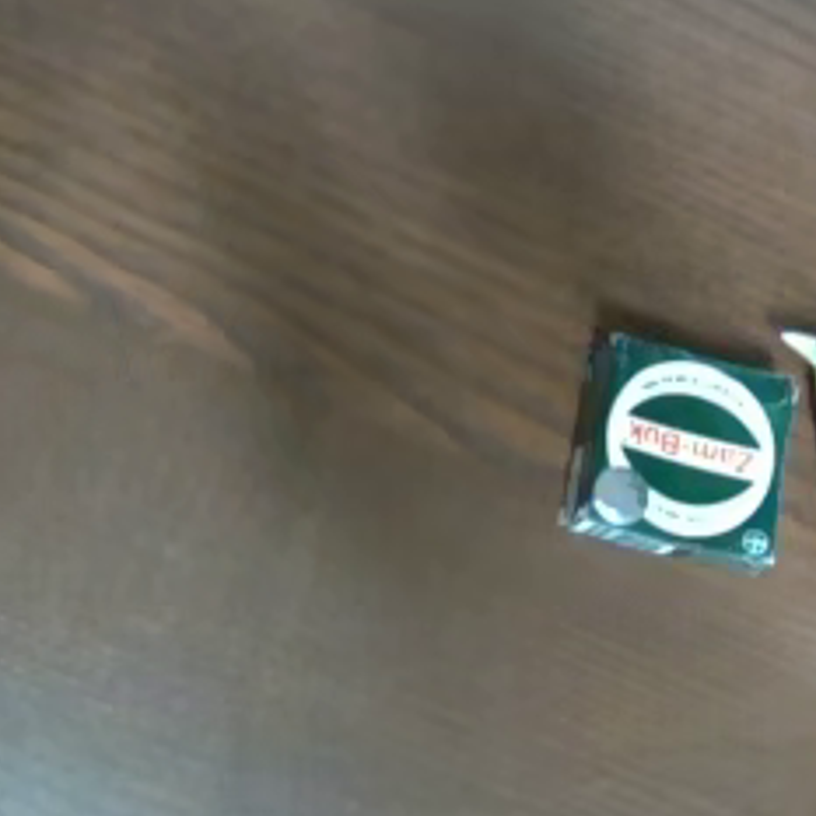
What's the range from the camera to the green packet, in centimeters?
~35.9 centimeters

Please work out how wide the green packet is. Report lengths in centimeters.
~6.6 centimeters

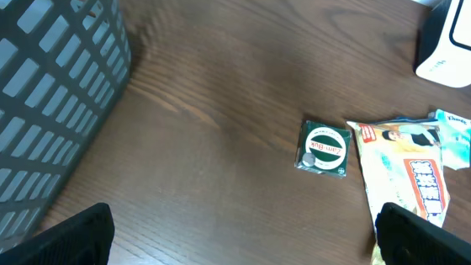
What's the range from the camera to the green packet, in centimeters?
~35.9 centimeters

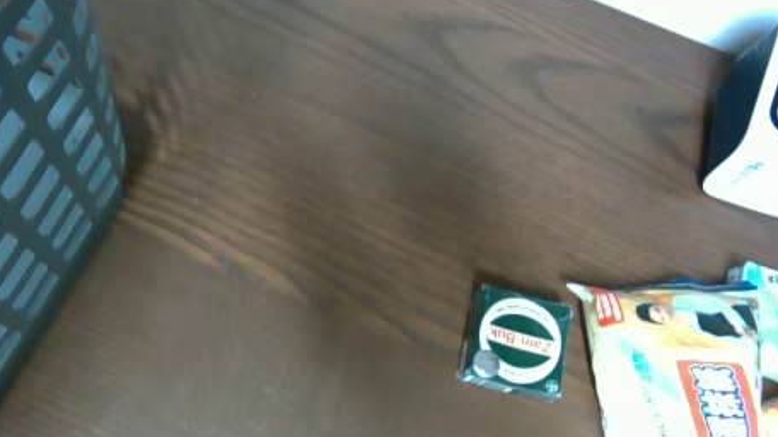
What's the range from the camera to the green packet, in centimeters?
~35.9 centimeters

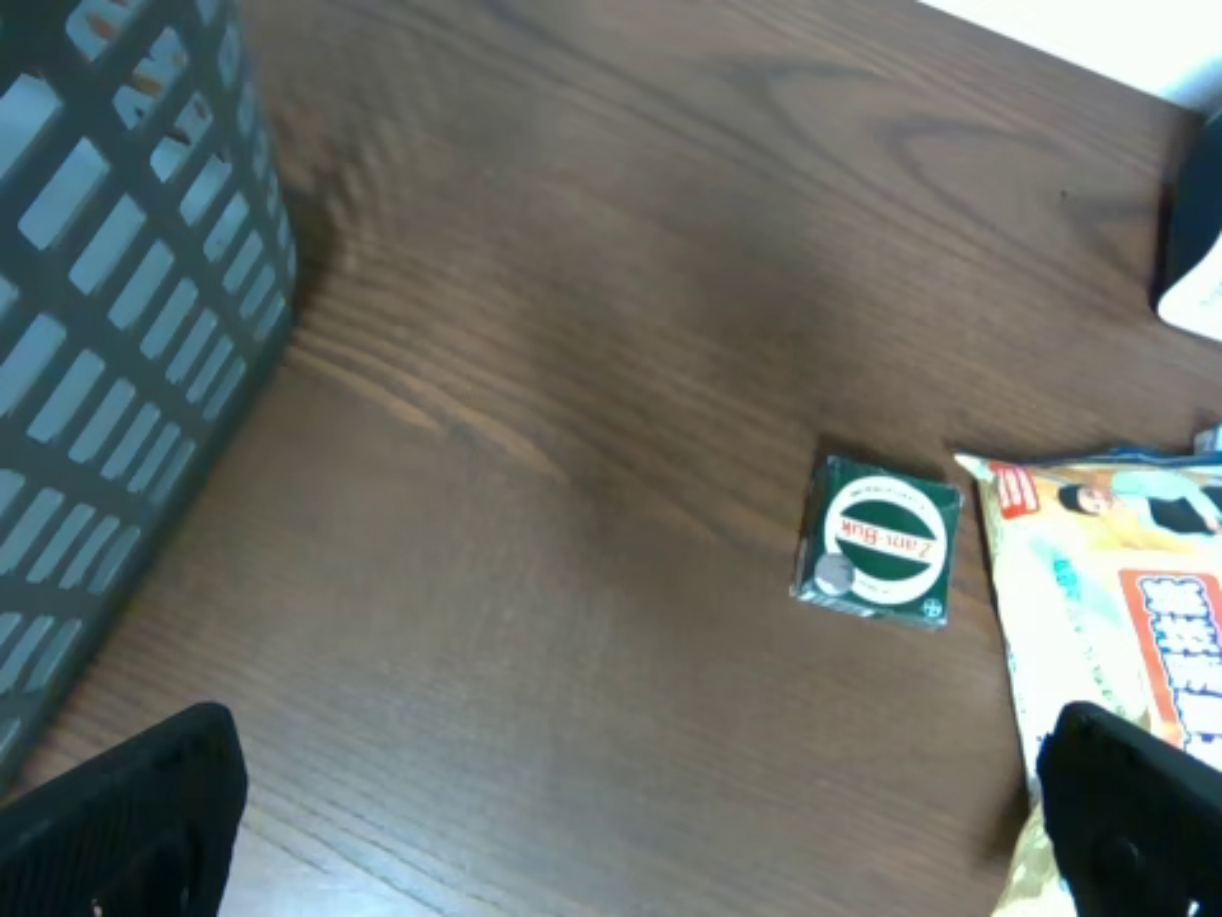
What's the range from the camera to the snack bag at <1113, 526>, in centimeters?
~34.1 centimeters

